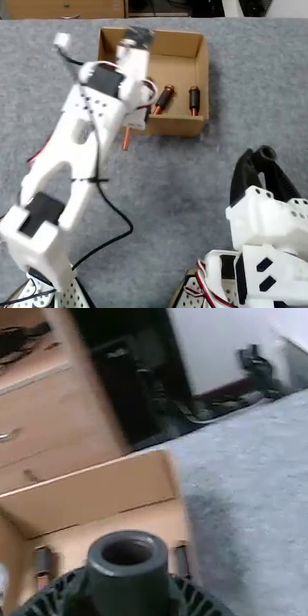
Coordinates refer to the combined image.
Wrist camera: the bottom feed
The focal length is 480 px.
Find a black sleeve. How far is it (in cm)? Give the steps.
Position in the image: (130, 604)
Endpoints: (97, 611), (170, 606)
Span in pixels = sqrt((170 - 97)**2 + (611 - 606)**2) = 73 px
True span ~ 1.8 cm
Distance = focal length * true span / span in pixels = 480 * 1.8 / 73 = 11.8 cm
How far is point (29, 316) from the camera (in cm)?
147.4
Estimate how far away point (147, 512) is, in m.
0.504
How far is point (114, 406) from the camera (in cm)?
169.0
